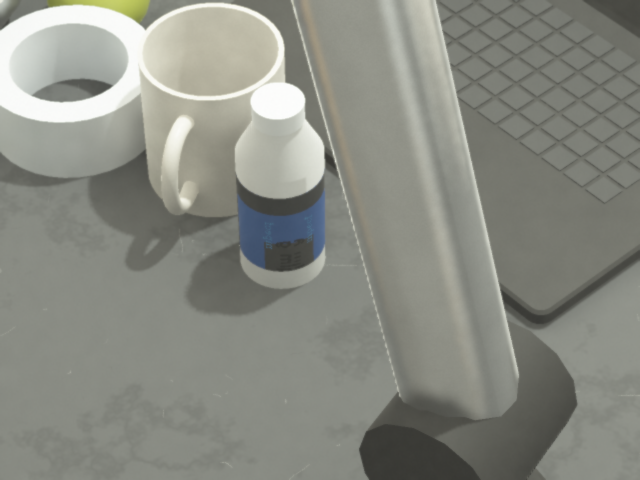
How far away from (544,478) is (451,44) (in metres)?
0.374

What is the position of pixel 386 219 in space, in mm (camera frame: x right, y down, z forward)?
(29, -9, 911)

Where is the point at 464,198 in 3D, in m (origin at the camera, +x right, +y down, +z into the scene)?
(0.064, -0.018, 0.918)

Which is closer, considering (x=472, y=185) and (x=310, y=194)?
(x=472, y=185)

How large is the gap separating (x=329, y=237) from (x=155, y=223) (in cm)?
10.8

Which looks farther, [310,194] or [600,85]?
[600,85]

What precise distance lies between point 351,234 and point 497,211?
90 mm

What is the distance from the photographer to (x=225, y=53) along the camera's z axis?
128.9 cm

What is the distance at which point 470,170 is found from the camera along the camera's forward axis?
3.027 feet

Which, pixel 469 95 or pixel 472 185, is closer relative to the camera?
pixel 472 185

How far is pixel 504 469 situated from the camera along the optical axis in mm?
985

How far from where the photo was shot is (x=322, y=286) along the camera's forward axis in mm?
1234

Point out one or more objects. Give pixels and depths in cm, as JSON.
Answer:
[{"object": "mug", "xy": [199, 124], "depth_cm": 121.8}]

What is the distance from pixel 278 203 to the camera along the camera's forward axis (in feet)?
3.872

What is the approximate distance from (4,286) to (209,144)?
0.490ft

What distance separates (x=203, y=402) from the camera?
117.3 cm

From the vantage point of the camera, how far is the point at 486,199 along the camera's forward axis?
1266mm

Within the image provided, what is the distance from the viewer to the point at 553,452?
1.146 meters
